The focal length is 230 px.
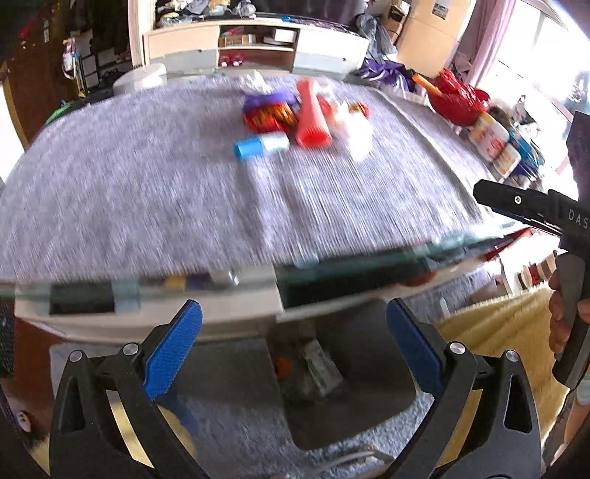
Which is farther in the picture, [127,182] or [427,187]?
[427,187]

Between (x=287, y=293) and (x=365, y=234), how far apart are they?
0.587 ft

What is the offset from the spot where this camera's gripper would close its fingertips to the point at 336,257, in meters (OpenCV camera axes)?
(0.032, -0.020, 0.044)

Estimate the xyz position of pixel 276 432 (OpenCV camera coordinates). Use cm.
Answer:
(-4.3, 42.4, 35.6)

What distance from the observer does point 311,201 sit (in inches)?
7.76

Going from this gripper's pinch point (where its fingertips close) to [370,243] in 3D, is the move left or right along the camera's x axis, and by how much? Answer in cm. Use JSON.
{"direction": "right", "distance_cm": 6.3}

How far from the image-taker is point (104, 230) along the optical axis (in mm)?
146

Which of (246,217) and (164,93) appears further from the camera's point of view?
(164,93)

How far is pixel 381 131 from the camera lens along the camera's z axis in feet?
1.020

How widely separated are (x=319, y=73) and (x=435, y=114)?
1.163 meters

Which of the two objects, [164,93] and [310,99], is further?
[164,93]

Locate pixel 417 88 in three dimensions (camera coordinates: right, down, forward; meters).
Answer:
(0.948, -1.164, 1.301)

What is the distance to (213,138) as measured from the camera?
230mm

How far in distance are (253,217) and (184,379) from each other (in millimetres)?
437

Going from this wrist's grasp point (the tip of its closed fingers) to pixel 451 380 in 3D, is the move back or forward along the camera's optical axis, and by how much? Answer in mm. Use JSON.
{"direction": "back", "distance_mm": 84}

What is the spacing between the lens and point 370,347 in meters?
0.289

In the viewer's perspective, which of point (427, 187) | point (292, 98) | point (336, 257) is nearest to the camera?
point (336, 257)

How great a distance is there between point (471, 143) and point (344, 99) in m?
0.380

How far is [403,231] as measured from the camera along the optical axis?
0.200m

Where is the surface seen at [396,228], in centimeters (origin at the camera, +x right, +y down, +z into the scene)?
(9.5, -0.9, 20.1)

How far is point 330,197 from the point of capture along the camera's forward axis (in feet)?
0.675

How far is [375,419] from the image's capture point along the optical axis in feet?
0.747

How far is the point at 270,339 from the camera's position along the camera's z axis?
18.51 inches

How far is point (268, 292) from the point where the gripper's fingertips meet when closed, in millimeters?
195

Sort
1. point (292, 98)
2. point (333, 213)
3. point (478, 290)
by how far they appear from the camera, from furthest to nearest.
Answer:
point (478, 290) > point (292, 98) > point (333, 213)

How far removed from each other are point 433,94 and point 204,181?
0.627m

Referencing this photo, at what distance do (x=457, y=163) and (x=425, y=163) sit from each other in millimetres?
110
